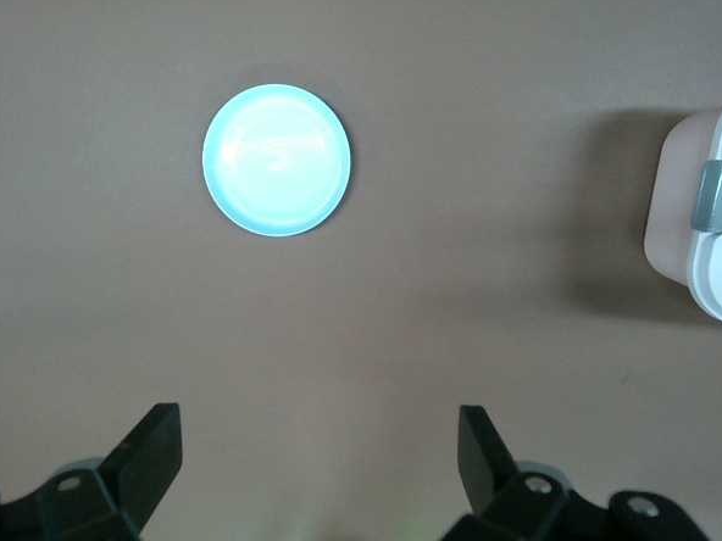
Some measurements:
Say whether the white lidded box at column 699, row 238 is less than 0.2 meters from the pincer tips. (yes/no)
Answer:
No.
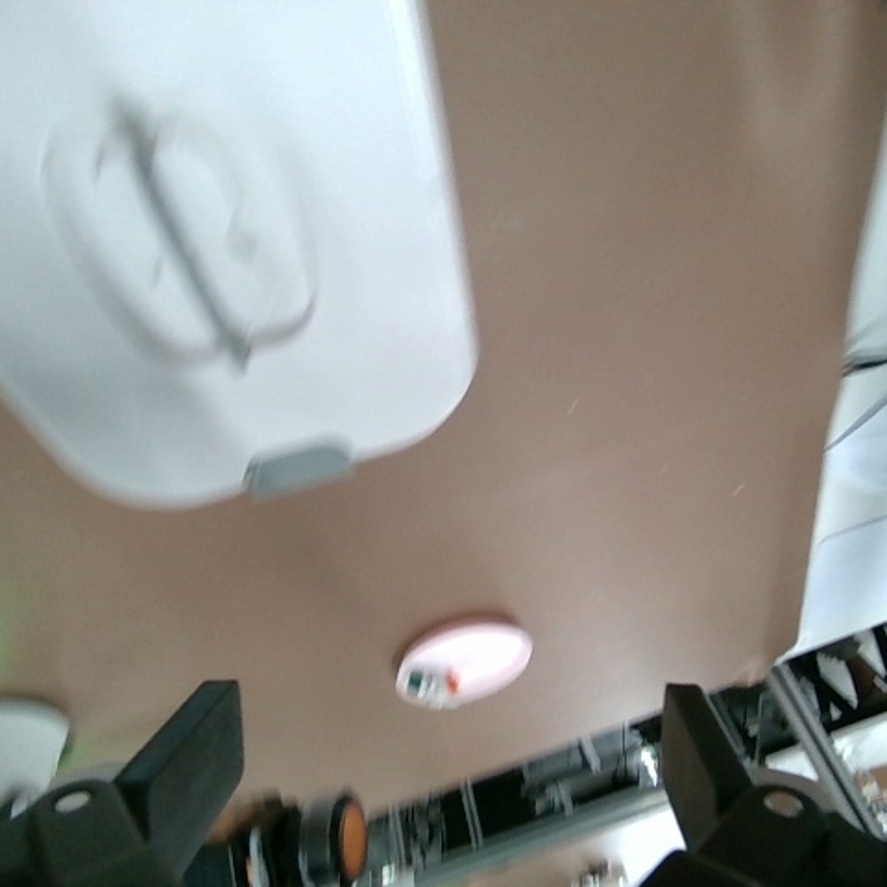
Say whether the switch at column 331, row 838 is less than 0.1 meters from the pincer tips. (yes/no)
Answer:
No.
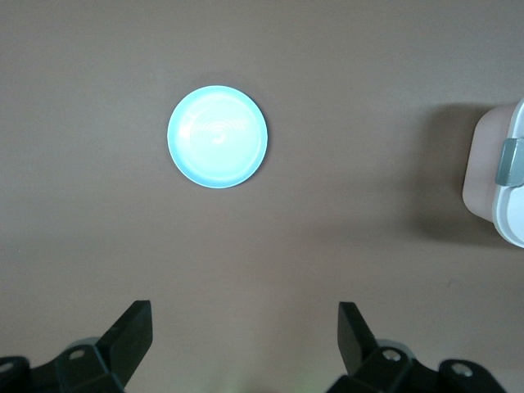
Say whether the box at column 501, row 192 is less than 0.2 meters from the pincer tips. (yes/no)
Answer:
No.
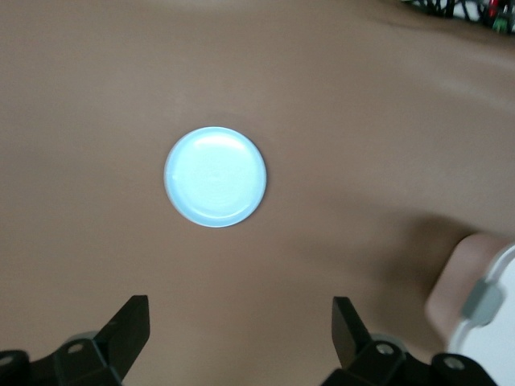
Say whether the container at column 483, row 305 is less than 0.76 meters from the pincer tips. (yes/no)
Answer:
Yes.
